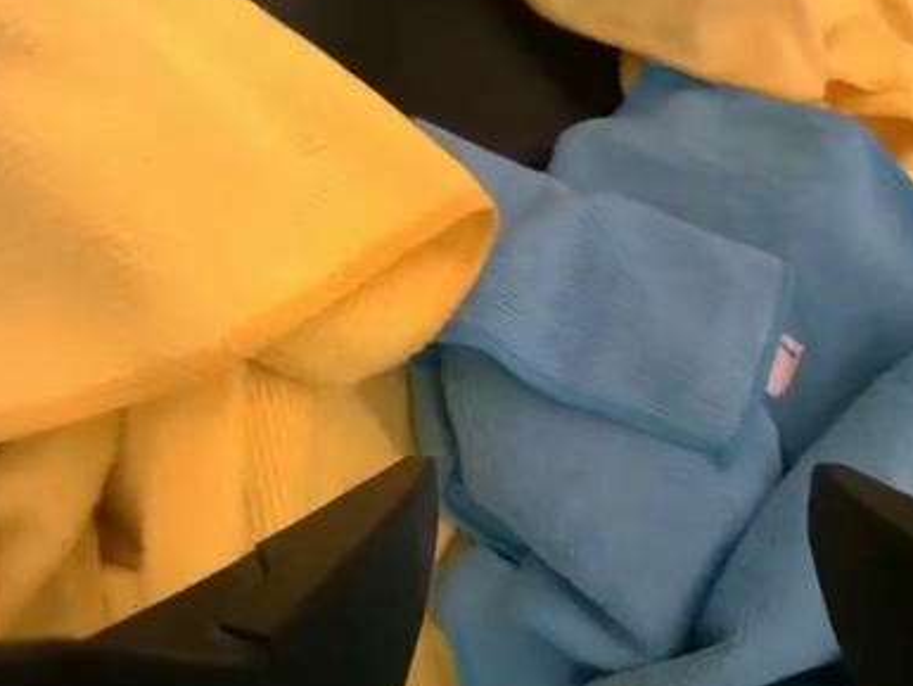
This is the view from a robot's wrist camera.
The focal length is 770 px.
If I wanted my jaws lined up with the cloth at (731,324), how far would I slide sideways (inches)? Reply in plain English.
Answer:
The off-center distance of the cloth at (731,324) from the gripper centerline is 1.7 in to the right.
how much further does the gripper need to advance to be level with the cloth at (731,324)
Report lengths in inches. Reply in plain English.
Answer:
For the fingertips to be even with the cloth at (731,324), the arm must advance 5.2 in.
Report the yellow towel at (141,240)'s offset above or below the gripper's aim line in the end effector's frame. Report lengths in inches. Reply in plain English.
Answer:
From the hand camera's perspective, the yellow towel at (141,240) is offset from the gripper centerline by 1.1 in up.
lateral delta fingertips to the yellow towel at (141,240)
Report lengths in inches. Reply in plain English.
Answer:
The arm's lateral step to align the jaws with the yellow towel at (141,240) is 3.3 in to the left.
